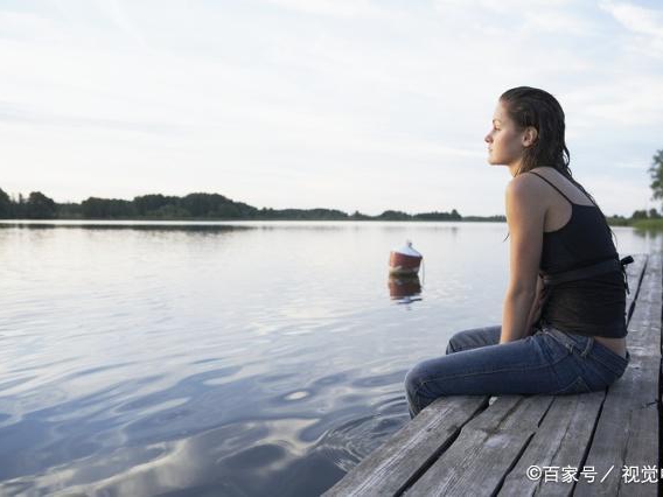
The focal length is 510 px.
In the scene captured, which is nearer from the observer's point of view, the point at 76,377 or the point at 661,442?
the point at 661,442

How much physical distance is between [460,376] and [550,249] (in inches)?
36.2

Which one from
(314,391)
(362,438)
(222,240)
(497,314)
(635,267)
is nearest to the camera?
(362,438)

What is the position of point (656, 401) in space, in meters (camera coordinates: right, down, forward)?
(2.01, 0.95, 3.17)

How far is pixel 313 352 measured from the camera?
9212mm

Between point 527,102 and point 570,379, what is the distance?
1.69 metres

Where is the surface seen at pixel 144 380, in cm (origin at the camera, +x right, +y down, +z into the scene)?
(-272, 193, 749)

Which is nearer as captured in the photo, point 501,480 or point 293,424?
point 501,480

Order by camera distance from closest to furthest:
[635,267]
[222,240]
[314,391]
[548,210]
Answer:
[548,210], [314,391], [635,267], [222,240]

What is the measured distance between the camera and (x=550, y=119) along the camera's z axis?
3070mm

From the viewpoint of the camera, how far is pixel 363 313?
1383 cm

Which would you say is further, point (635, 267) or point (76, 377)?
point (635, 267)

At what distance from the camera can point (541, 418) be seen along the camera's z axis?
288 cm

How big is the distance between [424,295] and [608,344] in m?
14.9

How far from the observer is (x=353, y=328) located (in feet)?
38.3

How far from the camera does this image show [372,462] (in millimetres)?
2440

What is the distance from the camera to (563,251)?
290cm

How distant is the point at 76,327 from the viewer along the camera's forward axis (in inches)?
445

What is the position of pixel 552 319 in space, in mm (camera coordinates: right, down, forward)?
(1318, 421, 3058)

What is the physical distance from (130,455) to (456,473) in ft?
12.5

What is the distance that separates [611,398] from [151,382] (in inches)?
242

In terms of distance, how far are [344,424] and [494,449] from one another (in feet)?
11.4

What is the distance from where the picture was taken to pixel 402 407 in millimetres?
6273
